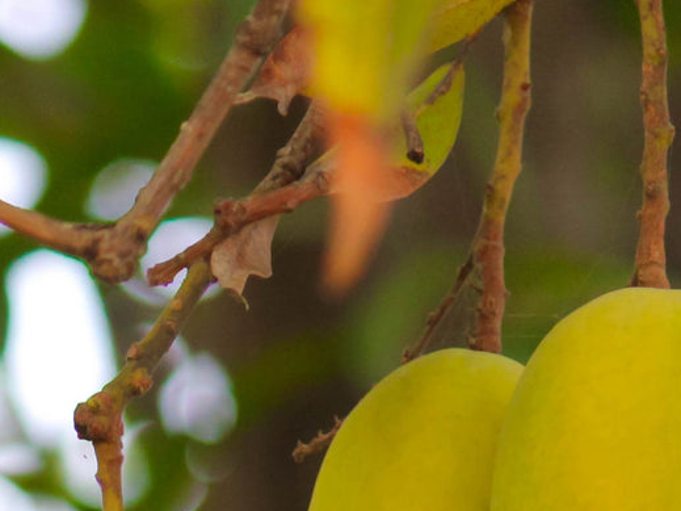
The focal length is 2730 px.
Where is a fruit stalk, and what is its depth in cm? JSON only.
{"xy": [106, 451], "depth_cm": 58.3}
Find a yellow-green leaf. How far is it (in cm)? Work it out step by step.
Location: (428, 128)
Edges: (403, 196), (452, 63)
Span in pixels = √((452 − 403)² + (196 − 63)²) = 142 px
Real span ≈ 3.1 cm
Distance = focal length × real span ÷ span in pixels = 2730 × 3.1 ÷ 142 = 59.6 cm
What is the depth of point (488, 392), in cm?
60.4
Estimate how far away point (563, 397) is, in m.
0.55
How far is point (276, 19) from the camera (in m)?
0.57
